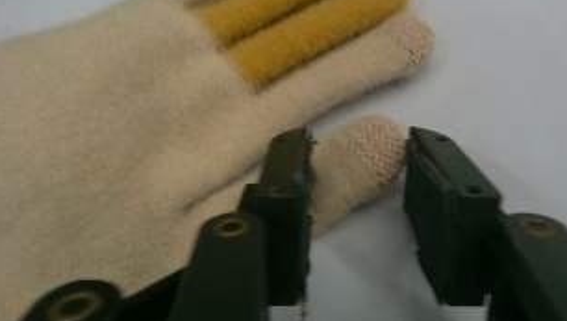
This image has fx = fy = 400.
**Looking at this photo, is the spot at pixel (76, 112) or the spot at pixel (234, 184) farther from where the picture was taken?**
spot at pixel (76, 112)

**Looking at this photo, is the spot at pixel (501, 30) or the spot at pixel (343, 312) farther from where the picture was taken?**
spot at pixel (501, 30)

**Looking at this photo, is the glove at pixel (99, 140) or the spot at pixel (84, 266) farther from where the picture was taken?**
glove at pixel (99, 140)

**Looking at this photo, is the spot at pixel (162, 54) or the spot at pixel (232, 149) farther from where the picture was taken?**
spot at pixel (162, 54)

**what's the real distance the spot at pixel (501, 30) to the glove at pixel (99, 140)
I need it in centimetres.**
13.7

**Length of the straight line joining the spot at pixel (343, 312) and the spot at pixel (234, 184)? I need it in centimetres.**
4.4

